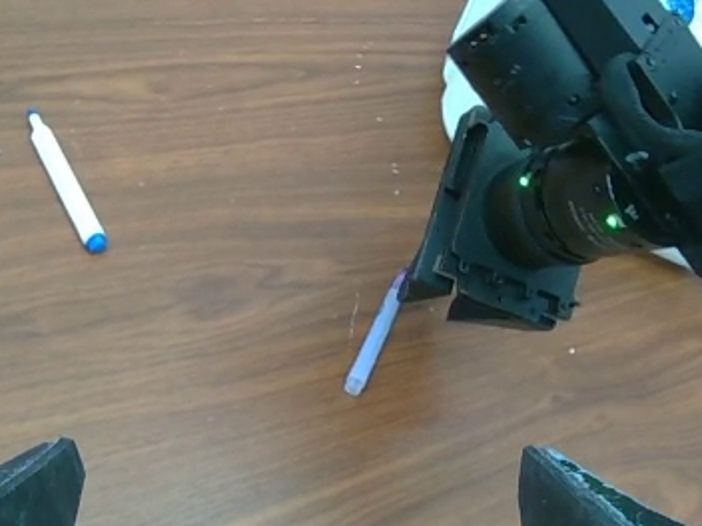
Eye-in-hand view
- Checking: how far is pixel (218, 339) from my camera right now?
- 45.3 cm, roughly.
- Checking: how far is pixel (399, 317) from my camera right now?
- 50.5 cm, roughly.
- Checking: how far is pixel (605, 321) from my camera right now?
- 56.4 cm, roughly.
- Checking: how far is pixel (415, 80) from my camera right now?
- 64.6 cm, roughly.
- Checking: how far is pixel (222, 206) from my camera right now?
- 50.9 cm, roughly.
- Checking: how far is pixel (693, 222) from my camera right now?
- 29.4 cm, roughly.
